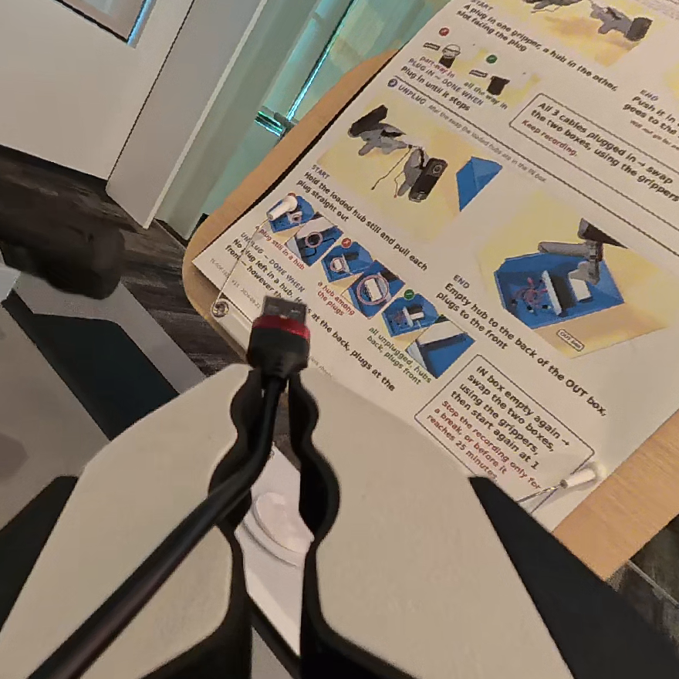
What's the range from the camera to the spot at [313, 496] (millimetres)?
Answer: 98 millimetres
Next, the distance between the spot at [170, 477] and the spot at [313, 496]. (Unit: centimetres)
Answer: 2.3 centimetres
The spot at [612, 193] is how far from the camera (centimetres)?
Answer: 38.5 centimetres
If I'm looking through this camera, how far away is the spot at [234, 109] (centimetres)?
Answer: 360.7 centimetres
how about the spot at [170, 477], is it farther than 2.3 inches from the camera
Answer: yes
